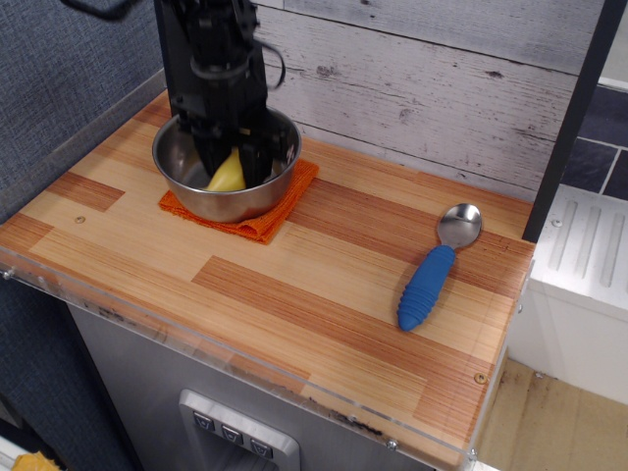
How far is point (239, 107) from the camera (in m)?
0.43
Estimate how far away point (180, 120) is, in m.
0.47
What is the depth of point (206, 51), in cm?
39.7
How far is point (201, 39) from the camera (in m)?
0.39
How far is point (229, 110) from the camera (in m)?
0.43
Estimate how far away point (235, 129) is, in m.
0.46
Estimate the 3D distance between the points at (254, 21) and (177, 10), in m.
0.06
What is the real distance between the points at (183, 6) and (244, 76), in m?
0.06
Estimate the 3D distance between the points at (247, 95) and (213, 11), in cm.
6.8
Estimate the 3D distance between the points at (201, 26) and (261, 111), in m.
0.08
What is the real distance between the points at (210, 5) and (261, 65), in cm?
6.1
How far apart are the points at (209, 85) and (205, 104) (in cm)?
1.9
